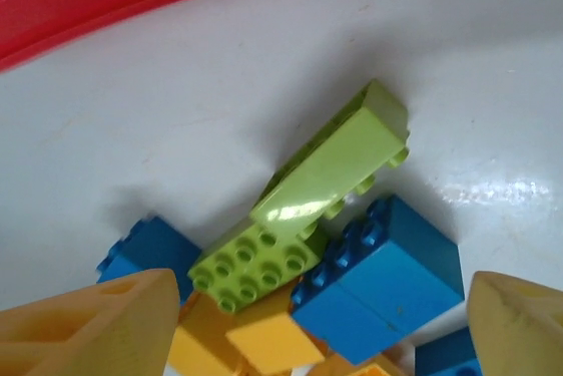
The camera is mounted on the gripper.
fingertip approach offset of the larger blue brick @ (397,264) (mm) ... 42
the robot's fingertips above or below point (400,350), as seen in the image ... above
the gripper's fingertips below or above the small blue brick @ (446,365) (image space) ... above
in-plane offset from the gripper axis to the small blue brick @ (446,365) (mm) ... right 58, down 100
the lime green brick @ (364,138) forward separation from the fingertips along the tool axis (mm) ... 45
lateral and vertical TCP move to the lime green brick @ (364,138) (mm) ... right 13, up 19
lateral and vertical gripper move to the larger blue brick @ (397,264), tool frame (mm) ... right 27, down 30
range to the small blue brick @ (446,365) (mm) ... 182
